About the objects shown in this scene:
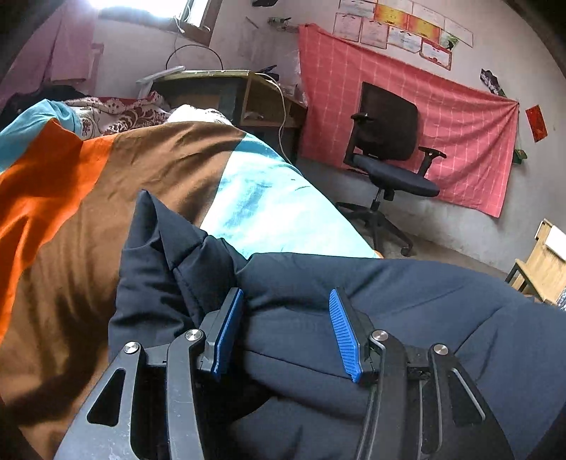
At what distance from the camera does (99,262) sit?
122mm

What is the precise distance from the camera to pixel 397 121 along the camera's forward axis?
1103mm

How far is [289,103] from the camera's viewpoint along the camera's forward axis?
0.893 m

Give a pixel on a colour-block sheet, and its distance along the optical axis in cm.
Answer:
[106, 170], 18.2 cm

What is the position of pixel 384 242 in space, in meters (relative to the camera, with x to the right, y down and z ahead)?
(0.680, 0.032, 1.357)

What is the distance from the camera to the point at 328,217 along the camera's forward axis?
20.5 cm

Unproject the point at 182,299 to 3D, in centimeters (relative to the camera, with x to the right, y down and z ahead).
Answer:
(-5.8, 3.5, 11.1)

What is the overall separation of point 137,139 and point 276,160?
0.575 feet

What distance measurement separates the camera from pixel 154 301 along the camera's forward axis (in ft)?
0.328

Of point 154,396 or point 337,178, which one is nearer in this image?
point 154,396

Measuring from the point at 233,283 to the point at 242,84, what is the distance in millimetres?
535

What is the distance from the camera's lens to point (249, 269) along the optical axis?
13.5 centimetres

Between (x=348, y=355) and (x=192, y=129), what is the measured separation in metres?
0.257

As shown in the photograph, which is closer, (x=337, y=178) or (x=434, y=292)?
(x=434, y=292)

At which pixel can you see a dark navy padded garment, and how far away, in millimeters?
(371, 301), 128 millimeters

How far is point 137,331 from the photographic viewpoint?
0.295ft

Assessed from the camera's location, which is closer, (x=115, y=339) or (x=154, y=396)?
(x=154, y=396)

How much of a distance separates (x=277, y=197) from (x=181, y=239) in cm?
10.1

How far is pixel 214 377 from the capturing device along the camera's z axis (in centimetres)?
6.3
